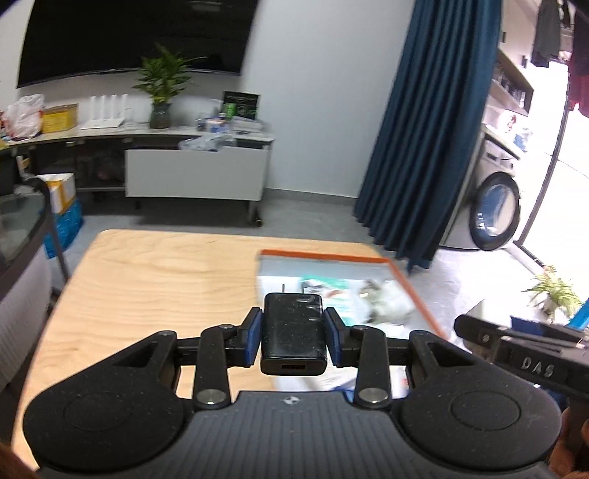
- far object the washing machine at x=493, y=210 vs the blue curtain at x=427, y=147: washing machine
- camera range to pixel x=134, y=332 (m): 0.284
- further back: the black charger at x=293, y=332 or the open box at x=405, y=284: open box
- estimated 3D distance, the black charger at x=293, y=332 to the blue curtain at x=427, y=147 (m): 1.351
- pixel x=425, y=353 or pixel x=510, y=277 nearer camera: pixel x=425, y=353
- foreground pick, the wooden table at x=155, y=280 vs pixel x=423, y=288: wooden table at x=155, y=280
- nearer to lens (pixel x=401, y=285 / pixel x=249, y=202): pixel x=401, y=285
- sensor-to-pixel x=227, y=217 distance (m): 1.403
